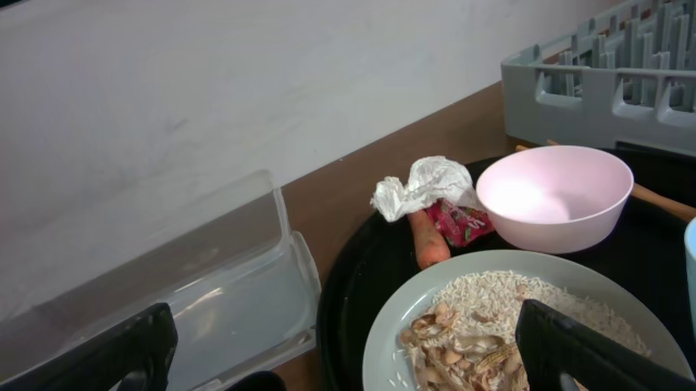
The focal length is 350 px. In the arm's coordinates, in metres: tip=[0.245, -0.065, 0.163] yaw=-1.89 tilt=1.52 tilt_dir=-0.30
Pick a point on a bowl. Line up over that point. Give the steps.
Bowl: pixel (555, 189)
Spot straight below the gripper: below the picture
Gap right in the picture: about 0.164 m
Gap up in the picture: about 0.246 m
Picture right, in the arm's axes = (cos(yaw), sin(yaw)) = (cos(-1.89), sin(-1.89)) = (-0.314, -0.949)
Picture up, in the arm's axes = (-sin(yaw), cos(yaw)) = (0.949, -0.314)
Move = gap right * picture right + gap up * picture up = 0.164 * (-0.314, -0.949) + 0.246 * (0.949, -0.314) = (0.182, -0.233) m
Target = tip + move = (0.245, -0.065) + (0.182, -0.233) = (0.427, -0.298) m
Length of the move = sqrt(0.182^2 + (-0.233)^2) = 0.296 m
Lined up to begin with (within 0.02 m)? 0.296 >= 0.02, so no
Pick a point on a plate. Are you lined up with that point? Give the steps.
Plate: pixel (557, 270)
Spot straight below the gripper: below the picture
Gap right in the picture: about 0.117 m
Gap up in the picture: about 0.145 m
Picture right, in the arm's axes = (cos(yaw), sin(yaw)) = (cos(-1.89), sin(-1.89)) = (-0.314, -0.949)
Picture up, in the arm's axes = (-sin(yaw), cos(yaw)) = (0.949, -0.314)
Move = gap right * picture right + gap up * picture up = 0.117 * (-0.314, -0.949) + 0.145 * (0.949, -0.314) = (0.101, -0.157) m
Target = tip + move = (0.245, -0.065) + (0.101, -0.157) = (0.346, -0.222) m
Length of the move = sqrt(0.101^2 + (-0.157)^2) = 0.187 m
Lined up (within 0.02 m)? 0.187 >= 0.02, so no
